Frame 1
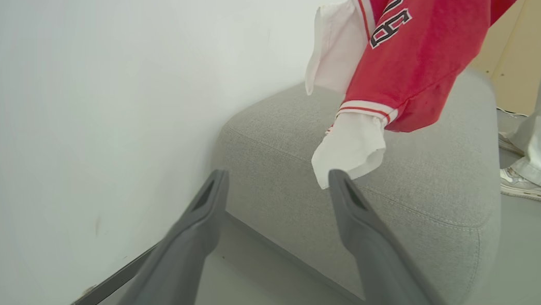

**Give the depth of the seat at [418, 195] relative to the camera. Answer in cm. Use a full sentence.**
The seat at [418, 195] has a depth from the camera of 36.2 cm.

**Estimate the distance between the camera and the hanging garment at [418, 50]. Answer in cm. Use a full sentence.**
The estimated depth of the hanging garment at [418, 50] from the camera is 24.1 cm.

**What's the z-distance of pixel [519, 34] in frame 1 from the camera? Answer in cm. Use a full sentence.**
The estimated depth of pixel [519, 34] in frame 1 from the camera is 160.5 cm.

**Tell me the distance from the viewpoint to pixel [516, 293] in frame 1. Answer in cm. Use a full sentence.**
The image puts pixel [516, 293] in frame 1 at a depth of 57.7 cm.

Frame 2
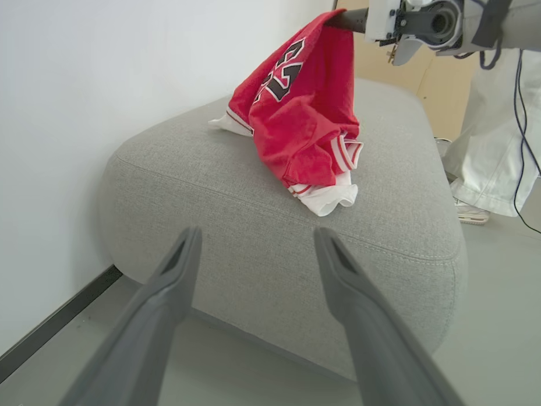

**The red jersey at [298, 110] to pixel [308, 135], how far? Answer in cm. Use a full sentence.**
Between the red jersey at [298, 110] and pixel [308, 135], the distance is 3.0 cm.

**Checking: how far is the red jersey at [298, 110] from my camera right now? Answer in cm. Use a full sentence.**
Seen from the camera, the red jersey at [298, 110] lies at a depth of 31.3 cm.

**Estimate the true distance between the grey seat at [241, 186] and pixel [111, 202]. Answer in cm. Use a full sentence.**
The grey seat at [241, 186] and pixel [111, 202] are 21.5 cm apart.

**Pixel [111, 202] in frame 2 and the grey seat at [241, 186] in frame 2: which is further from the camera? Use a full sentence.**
Between pixel [111, 202] in frame 2 and the grey seat at [241, 186] in frame 2, the one lying at greater depth is pixel [111, 202] in frame 2.

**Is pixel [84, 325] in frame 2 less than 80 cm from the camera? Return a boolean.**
True

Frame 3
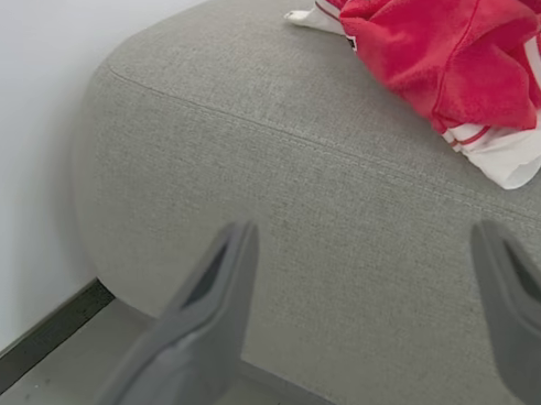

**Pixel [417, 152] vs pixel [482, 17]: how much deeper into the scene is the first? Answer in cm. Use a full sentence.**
Seen from the camera, pixel [417, 152] lies further off than pixel [482, 17] by about 6.0 cm.

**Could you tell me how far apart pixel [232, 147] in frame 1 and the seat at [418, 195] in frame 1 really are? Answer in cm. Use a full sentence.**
The straight-line distance between pixel [232, 147] in frame 1 and the seat at [418, 195] in frame 1 is 35.3 cm.

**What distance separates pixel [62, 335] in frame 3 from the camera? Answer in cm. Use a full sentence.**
In camera coordinates, pixel [62, 335] in frame 3 has a depth of 64.4 cm.

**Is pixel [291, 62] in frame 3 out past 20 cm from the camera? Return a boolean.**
True

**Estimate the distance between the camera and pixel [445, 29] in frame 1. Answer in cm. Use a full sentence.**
The depth of pixel [445, 29] in frame 1 is 22.6 cm.

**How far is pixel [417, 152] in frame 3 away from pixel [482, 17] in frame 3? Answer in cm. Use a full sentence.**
The vector from pixel [417, 152] in frame 3 to pixel [482, 17] in frame 3 has a length of 9.3 cm.

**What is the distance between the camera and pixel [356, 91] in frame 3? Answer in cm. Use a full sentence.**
Looking through the camera, pixel [356, 91] in frame 3 is about 36.5 cm away.

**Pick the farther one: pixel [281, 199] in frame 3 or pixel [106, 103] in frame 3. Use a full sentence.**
Between pixel [281, 199] in frame 3 and pixel [106, 103] in frame 3, the more distant from the lens is pixel [106, 103] in frame 3.

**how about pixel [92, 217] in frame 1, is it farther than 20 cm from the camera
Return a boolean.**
True

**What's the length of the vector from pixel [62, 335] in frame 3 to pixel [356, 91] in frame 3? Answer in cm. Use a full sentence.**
The segment joining pixel [62, 335] in frame 3 and pixel [356, 91] in frame 3 has a length of 45.2 cm.

